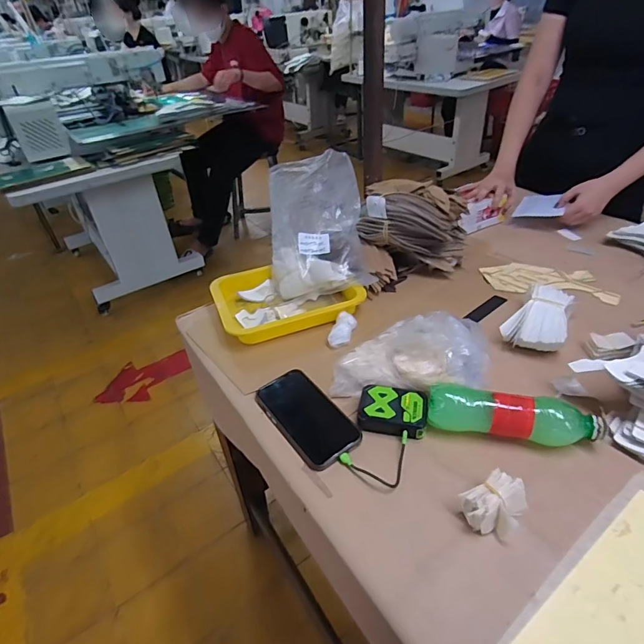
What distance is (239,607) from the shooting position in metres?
1.030

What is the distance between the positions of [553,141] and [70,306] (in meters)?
2.052

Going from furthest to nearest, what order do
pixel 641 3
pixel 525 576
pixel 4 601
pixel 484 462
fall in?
pixel 4 601 > pixel 641 3 > pixel 484 462 > pixel 525 576

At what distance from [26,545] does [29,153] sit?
1.378 m

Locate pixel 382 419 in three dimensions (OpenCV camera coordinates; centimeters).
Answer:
(8.0, 12.9, 55.4)

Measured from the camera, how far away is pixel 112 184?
5.597 feet

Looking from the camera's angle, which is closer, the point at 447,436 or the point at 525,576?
the point at 525,576

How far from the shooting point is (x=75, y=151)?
1.642 m

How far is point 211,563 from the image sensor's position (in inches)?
44.55

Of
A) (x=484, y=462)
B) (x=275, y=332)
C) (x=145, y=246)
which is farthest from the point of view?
(x=145, y=246)

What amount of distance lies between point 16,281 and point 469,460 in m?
2.350

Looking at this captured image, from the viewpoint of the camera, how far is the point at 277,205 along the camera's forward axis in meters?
0.818

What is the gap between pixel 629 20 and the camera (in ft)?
2.705

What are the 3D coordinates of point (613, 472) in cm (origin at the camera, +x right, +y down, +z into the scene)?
(35.0, 18.1, 50.4)

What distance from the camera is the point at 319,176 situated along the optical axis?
0.756m

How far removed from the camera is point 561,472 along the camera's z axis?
504 mm

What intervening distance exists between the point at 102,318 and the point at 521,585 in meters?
2.012

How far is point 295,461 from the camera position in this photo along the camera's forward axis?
0.530 meters

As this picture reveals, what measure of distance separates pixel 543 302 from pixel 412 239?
0.254 meters

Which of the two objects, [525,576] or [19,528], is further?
[19,528]

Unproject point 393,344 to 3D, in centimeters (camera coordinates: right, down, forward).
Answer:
(11.1, 3.5, 65.2)

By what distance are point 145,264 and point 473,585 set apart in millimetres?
1836
